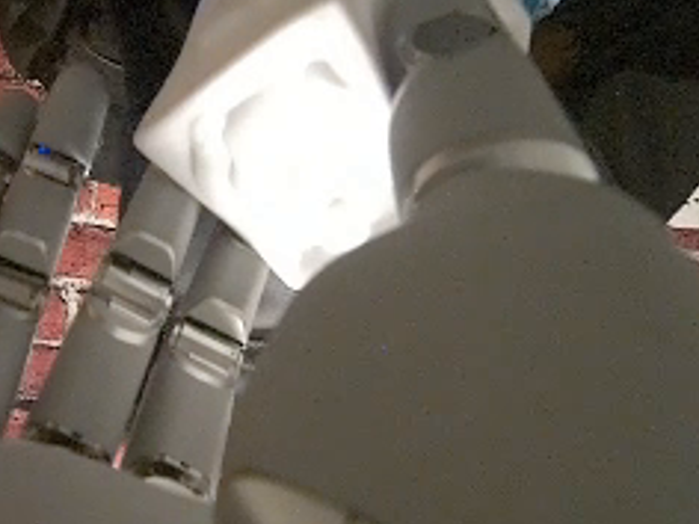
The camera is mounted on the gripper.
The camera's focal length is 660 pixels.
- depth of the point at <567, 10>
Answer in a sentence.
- The point at <567, 10> sits 0.412 metres from the camera.
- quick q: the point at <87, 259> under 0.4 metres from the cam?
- No.
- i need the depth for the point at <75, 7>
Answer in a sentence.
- The point at <75, 7> is at a depth of 0.284 metres.
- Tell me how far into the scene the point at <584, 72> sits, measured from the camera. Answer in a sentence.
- Relative to the camera, the point at <584, 72> sits at a depth of 0.417 metres.
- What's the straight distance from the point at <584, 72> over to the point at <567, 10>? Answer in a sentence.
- The actual distance between the point at <584, 72> and the point at <567, 10> is close to 0.032 metres.
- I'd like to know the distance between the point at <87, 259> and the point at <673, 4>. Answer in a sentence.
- Going straight from the point at <87, 259> to the point at <673, 4> covers 0.571 metres.
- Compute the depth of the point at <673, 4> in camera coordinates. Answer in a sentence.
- As far as I can tell, the point at <673, 4> is 0.380 metres from the camera.
